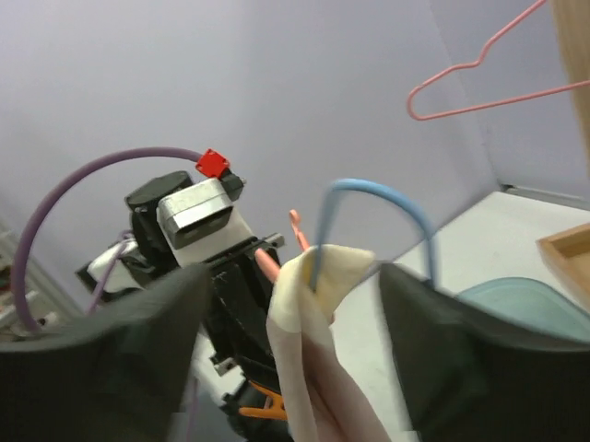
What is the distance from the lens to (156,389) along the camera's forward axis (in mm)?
95

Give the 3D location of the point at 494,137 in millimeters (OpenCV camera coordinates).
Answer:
(499, -204, 891)

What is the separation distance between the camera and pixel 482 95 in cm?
84.5

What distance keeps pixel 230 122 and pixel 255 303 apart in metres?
0.569

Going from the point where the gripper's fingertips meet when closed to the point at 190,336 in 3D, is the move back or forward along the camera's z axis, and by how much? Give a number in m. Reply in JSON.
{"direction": "back", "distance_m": 0.024}

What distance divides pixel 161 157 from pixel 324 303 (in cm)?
63.9

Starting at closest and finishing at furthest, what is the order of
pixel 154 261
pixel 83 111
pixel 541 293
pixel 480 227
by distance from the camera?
pixel 154 261 < pixel 541 293 < pixel 83 111 < pixel 480 227

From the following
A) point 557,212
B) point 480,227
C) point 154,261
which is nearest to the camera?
point 154,261

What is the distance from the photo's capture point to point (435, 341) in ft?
0.300

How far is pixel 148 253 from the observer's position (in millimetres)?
342

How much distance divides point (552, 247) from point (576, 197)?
245 mm

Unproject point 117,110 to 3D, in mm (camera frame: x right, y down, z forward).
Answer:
(-336, -209, 689)

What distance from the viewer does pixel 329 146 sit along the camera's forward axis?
82.0cm

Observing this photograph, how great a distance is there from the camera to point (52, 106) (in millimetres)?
657

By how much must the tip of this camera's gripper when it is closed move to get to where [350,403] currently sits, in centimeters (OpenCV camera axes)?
(3.6, 8.7, 5.8)

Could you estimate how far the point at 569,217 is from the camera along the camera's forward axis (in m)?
0.728

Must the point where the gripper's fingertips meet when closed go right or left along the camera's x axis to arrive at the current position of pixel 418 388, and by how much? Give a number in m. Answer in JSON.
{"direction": "right", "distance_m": 0.039}

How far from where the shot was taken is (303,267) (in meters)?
0.171

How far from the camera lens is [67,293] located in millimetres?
731

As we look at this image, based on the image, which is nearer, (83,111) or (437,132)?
(83,111)

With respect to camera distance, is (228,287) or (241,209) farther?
(241,209)

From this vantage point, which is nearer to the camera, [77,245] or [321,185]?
[77,245]

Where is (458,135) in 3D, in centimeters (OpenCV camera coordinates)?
(41.5, -21.1, 90.6)

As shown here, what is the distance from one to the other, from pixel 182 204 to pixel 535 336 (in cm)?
19.8

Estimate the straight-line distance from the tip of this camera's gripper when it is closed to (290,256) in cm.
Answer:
70.3

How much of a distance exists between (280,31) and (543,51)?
497 millimetres

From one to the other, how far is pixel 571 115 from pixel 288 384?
790 mm
